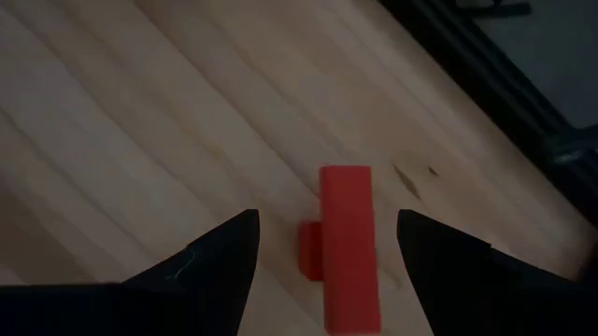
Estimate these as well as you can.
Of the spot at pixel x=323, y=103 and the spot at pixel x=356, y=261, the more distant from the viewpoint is the spot at pixel x=323, y=103.
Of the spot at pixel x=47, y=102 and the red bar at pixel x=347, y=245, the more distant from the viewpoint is the spot at pixel x=47, y=102.
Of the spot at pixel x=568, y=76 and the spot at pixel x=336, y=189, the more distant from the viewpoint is the spot at pixel x=568, y=76.
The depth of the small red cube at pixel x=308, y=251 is 15.3 cm.
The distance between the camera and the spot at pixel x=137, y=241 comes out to 16.1 cm.
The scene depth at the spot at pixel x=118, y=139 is 16.7 cm.
